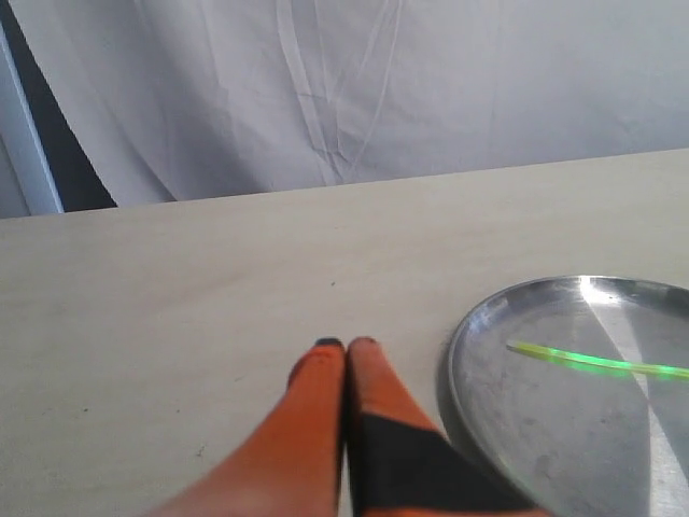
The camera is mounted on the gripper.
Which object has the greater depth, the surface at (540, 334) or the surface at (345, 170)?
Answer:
The surface at (345, 170), it's more distant.
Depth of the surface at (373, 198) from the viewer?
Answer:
63 centimeters.
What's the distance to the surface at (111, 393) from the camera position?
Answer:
It's about 37 centimeters away.
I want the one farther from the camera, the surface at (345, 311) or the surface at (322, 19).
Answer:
the surface at (322, 19)
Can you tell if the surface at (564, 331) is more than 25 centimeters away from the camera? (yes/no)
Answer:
yes
